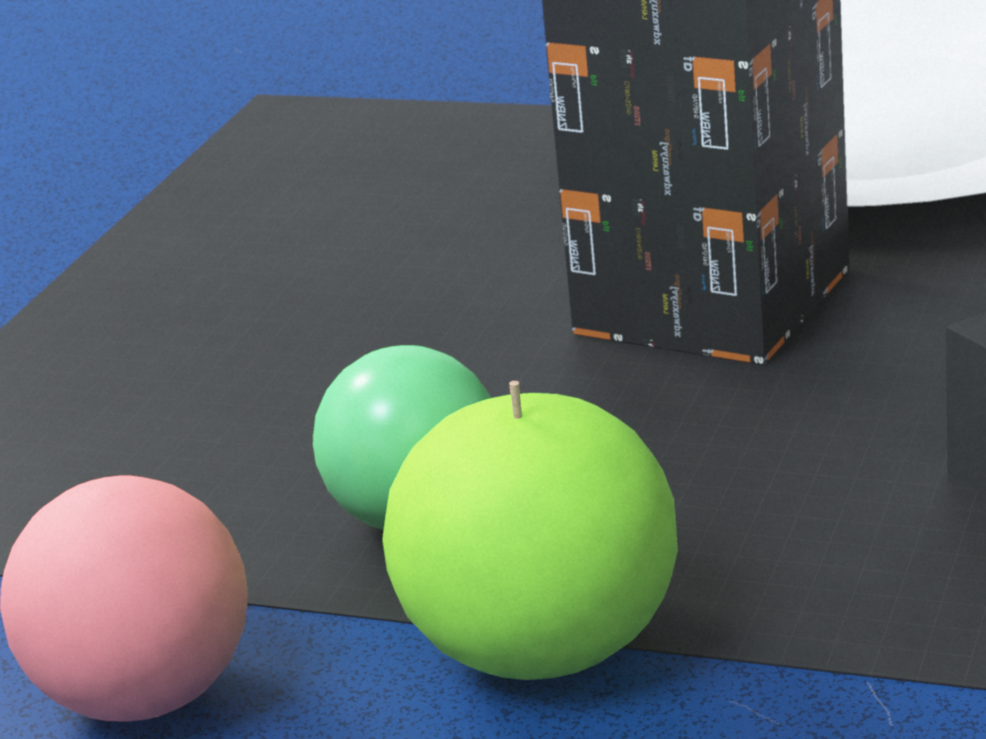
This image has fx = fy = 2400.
**As seen in the photo, which lies farther from the camera: the surface at x=885, y=191 or the ball at x=124, y=599?**
surface at x=885, y=191

**Which is further into the scene, the surface at x=848, y=20 or the surface at x=151, y=694?**
surface at x=848, y=20

**Need depth of the surface at x=887, y=31 from the camera. (in cm) Round it. Just the number.**
105

**Estimate the distance that separates the ball at x=124, y=599 and the surface at x=887, y=31. (in cm) Round it. Just the number.**
55

